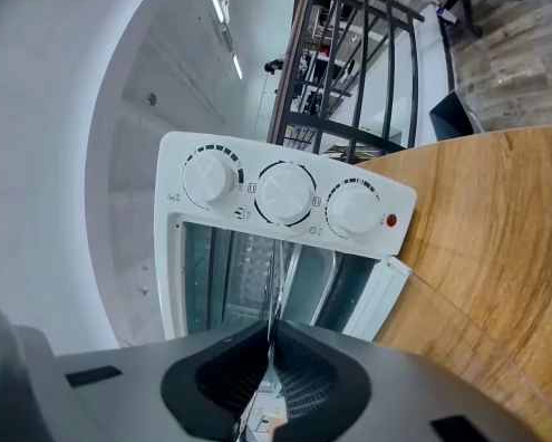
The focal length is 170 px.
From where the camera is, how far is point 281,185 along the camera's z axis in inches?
5.09

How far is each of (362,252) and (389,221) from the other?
4.0cm

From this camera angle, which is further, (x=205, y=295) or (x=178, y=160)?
(x=205, y=295)

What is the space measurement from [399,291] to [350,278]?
0.077 metres

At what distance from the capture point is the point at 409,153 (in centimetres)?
18.6

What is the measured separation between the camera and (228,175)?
0.129 meters

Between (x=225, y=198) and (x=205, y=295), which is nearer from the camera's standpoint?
(x=225, y=198)

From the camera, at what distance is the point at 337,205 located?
13.8 centimetres

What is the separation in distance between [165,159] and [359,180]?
0.557 ft

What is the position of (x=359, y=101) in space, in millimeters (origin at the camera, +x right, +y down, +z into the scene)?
(437, -640, 753)

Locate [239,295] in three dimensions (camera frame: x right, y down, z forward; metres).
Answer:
(-0.105, 0.210, 0.445)

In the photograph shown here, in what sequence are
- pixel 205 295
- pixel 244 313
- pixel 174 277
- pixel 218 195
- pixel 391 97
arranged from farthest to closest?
1. pixel 391 97
2. pixel 244 313
3. pixel 205 295
4. pixel 174 277
5. pixel 218 195

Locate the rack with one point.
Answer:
(270, 289)

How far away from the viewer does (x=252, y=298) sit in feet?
1.474

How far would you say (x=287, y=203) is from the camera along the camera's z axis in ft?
0.425

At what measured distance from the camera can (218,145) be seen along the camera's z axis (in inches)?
5.12

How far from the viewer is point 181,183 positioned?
0.134 metres

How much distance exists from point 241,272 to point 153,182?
358.6cm
